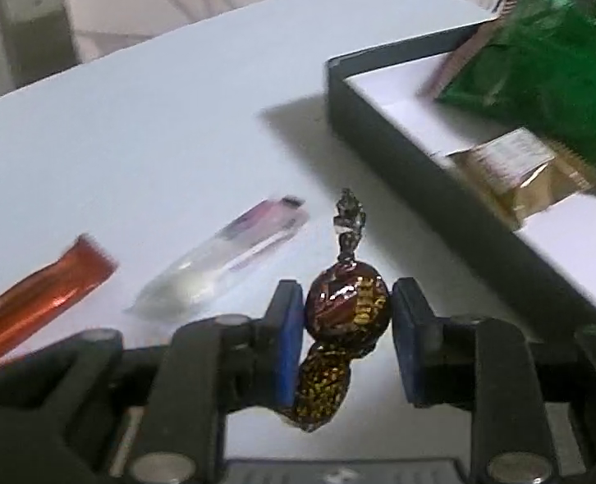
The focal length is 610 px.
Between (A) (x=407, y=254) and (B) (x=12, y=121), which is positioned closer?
(A) (x=407, y=254)

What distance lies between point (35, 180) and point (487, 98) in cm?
25.6

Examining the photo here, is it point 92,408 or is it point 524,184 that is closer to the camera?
point 92,408

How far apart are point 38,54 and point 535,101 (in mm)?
370

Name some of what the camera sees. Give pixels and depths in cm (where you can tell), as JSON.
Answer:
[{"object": "dark tray", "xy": [399, 140], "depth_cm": 27.6}, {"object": "orange-red bar", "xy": [22, 312], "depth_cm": 23.7}, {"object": "clear pink-tipped packet", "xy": [227, 256]}, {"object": "dark red wrapped candy", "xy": [343, 305], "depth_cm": 15.1}]

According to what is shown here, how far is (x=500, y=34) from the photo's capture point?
1.059 feet

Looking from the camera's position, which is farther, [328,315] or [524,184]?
[524,184]

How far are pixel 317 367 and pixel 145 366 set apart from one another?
0.056m

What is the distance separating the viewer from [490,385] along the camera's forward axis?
0.085m

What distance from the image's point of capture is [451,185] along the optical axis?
0.254 m

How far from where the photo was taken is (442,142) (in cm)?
32.8

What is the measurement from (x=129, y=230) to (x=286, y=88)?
145 mm

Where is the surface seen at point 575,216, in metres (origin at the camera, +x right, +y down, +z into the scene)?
(0.138, -0.010, 0.283)

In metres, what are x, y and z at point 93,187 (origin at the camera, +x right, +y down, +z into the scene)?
(-0.108, -0.027, 0.310)

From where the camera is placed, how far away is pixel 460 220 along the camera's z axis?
0.258 metres

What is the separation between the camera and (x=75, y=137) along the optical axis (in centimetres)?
34.0

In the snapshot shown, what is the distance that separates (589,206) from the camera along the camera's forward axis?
28.8 cm

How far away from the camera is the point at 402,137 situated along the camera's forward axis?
0.273m
